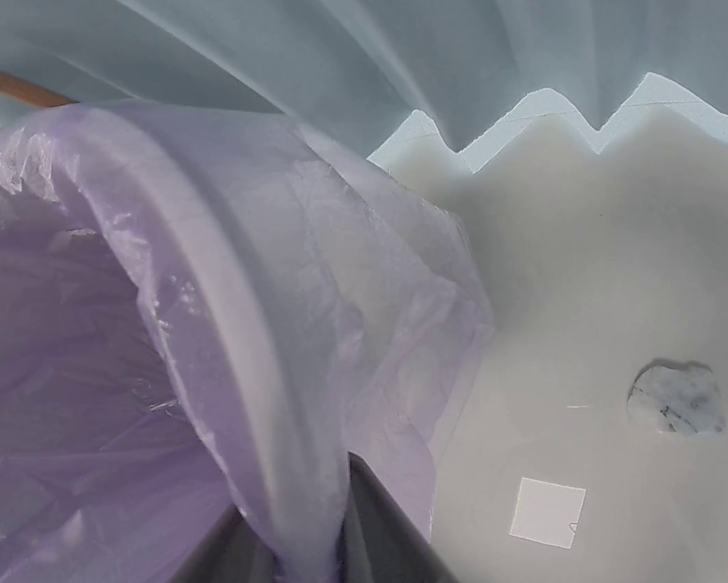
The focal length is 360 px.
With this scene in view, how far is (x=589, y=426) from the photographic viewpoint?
15.96 inches

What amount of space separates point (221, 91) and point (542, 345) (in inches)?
25.15

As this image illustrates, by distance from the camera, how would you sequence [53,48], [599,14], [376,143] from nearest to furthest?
[599,14]
[53,48]
[376,143]

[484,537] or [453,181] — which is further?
[453,181]

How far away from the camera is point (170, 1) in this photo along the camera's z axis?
1.002 feet

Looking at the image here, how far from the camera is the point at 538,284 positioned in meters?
0.484

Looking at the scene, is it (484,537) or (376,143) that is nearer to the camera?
(484,537)

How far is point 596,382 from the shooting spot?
0.414 metres

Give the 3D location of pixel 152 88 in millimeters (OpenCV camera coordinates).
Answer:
(-340, -336, 469)

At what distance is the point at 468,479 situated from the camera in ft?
1.543

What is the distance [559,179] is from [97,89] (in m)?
0.779

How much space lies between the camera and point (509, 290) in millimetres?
506

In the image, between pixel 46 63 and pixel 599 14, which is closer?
pixel 599 14

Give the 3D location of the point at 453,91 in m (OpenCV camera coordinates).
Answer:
(0.129, -0.271, 0.448)

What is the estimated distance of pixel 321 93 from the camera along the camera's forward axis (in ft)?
1.653

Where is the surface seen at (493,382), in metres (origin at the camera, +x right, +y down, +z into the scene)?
(0.184, 0.127, 0.488)

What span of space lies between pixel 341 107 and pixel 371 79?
65 mm

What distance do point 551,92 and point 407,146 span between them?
10.76 inches

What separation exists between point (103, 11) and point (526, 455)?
2.767 feet

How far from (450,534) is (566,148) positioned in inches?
23.31

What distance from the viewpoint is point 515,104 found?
513mm

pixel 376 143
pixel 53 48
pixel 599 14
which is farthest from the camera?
pixel 376 143

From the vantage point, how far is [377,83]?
528 mm
